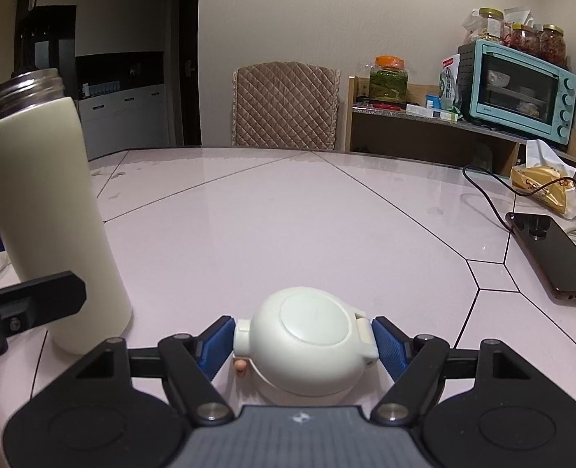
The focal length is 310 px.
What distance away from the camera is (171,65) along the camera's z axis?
2.66 metres

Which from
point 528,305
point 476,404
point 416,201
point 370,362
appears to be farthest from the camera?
point 416,201

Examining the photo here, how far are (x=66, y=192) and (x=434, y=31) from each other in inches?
53.59

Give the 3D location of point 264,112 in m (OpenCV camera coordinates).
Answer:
(-0.097, -0.492, 1.171)

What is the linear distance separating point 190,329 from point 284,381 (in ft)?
0.30

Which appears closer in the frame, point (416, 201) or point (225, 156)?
point (416, 201)

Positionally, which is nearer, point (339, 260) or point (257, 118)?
point (339, 260)

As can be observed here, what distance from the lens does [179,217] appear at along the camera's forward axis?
33.2cm

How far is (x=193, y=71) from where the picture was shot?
8.952ft

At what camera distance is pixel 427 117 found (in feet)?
2.77

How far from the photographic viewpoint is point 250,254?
0.872 feet

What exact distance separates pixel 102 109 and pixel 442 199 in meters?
2.57

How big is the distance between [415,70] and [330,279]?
3.929 feet

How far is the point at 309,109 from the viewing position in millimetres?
1137

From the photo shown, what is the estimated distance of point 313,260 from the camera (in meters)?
0.26

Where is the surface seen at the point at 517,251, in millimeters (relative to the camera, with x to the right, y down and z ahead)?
(248, 16, 264)

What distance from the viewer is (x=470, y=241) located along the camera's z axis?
284mm
